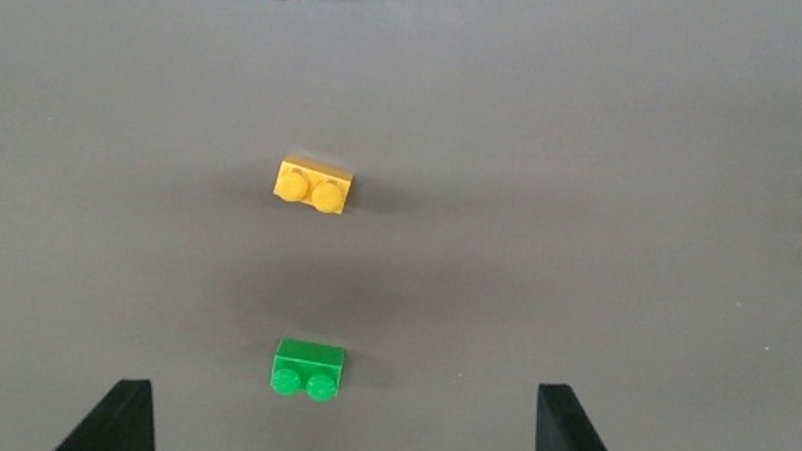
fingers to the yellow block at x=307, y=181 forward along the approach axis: 40 cm
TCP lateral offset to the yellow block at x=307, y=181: Left 6 cm
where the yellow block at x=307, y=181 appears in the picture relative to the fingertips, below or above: Above
